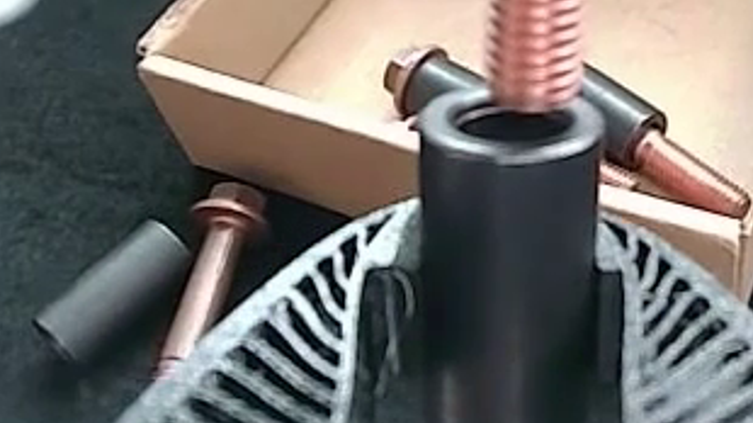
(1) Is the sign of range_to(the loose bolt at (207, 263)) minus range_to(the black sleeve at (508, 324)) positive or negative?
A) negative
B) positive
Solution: B) positive
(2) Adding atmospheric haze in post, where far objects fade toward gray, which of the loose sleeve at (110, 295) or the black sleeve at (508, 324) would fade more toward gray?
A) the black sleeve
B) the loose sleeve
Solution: B) the loose sleeve
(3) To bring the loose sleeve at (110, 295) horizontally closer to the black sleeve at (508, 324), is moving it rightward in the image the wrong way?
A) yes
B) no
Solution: B) no
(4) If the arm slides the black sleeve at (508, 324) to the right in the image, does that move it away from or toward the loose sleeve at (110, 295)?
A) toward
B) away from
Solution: B) away from
